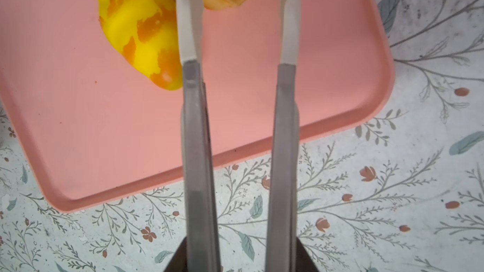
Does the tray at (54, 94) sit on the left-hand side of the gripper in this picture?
Yes.
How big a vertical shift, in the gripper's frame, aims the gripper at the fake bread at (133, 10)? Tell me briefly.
Approximately 0.075 m up.
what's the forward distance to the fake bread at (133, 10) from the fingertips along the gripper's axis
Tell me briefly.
Approx. 0.126 m.
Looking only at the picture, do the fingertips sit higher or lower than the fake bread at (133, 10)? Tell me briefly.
The fingertips are lower in the picture.
